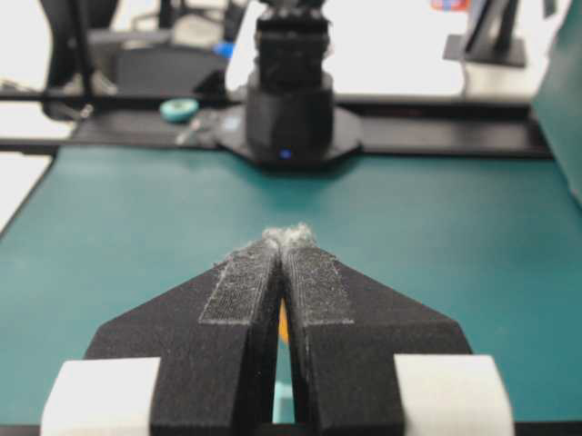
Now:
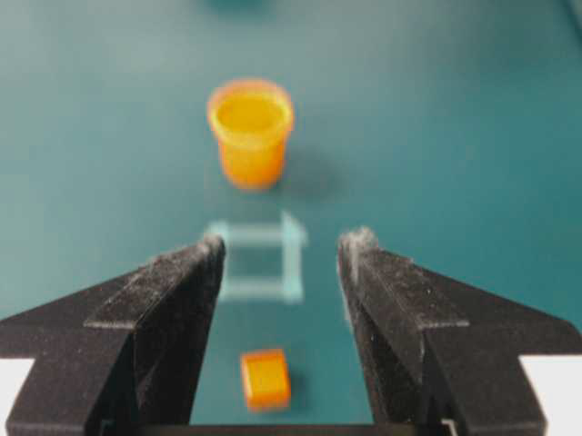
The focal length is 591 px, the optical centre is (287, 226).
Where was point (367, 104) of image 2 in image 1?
[408, 288]
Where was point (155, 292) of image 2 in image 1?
on the gripper
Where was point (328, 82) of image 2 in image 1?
[373, 269]
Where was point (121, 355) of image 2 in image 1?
on the gripper
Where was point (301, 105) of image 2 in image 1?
hidden
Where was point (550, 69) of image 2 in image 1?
[572, 266]
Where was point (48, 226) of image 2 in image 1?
hidden
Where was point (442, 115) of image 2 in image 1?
[476, 299]
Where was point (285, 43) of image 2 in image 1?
[336, 238]
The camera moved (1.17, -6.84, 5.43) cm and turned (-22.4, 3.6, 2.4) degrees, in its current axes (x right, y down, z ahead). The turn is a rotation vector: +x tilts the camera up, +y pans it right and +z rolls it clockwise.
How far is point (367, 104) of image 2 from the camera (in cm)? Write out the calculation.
In image 1: (408, 288)
Lens distortion: small
Without the rotation = (408, 288) rotated by (22.4, -3.6, -2.4) degrees = (371, 48)
Disparity in y = 48 - 104 = -56 px
Pixels from centre = 48 - 226 = -178 px
Depth = (focal length * move down - pixels from centre * move ahead) / disparity = (591 * (-6.84) - (-178) * 5.43) / (-56) = (-4042.44 - (-966.54)) / (-56) = -3075.9 / (-56) = 54.9 cm
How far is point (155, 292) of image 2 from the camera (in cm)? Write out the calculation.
In image 1: it moves with the camera, so can't triangulate
Depth by eye ≈ 10.5 cm
